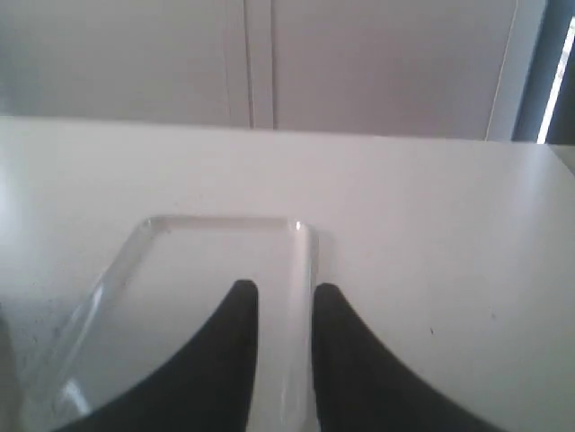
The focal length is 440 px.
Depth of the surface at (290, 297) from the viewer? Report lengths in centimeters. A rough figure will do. Roughly 40 centimeters
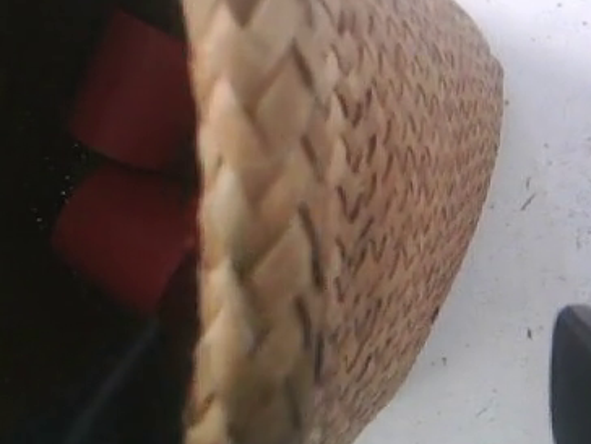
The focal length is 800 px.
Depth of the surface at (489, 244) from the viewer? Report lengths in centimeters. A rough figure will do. Roughly 32 centimeters
